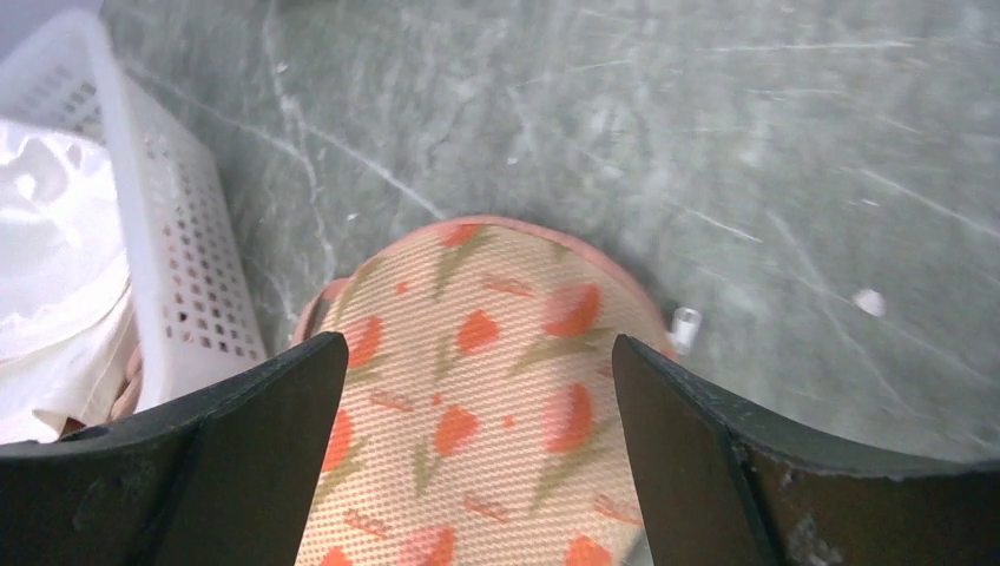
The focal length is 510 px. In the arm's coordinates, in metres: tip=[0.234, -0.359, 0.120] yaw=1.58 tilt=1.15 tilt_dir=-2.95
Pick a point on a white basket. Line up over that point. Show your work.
White basket: pixel (67, 91)
Where the gripper would land: (550, 363)
Gap right in the picture ≈ -0.291 m
Gap up in the picture ≈ 0.168 m
Picture right, in the arm's axes = (cos(yaw), sin(yaw)) = (cos(1.58), sin(1.58)) = (-0.009, 1.000)
Picture up, in the arm's axes = (-sin(yaw), cos(yaw)) = (-1.000, -0.009)
Move = gap right × picture right + gap up × picture up = -0.291 × (-0.009, 1.000) + 0.168 × (-1.000, -0.009) = (-0.165, -0.293) m
Target = tip + move = (0.234, -0.359) + (-0.165, -0.293) = (0.069, -0.652) m
Length of the move = √((-0.165)² + (-0.293)²) = 0.336 m
Already lined up (within 0.02 m)? 0.336 ≥ 0.02, so no
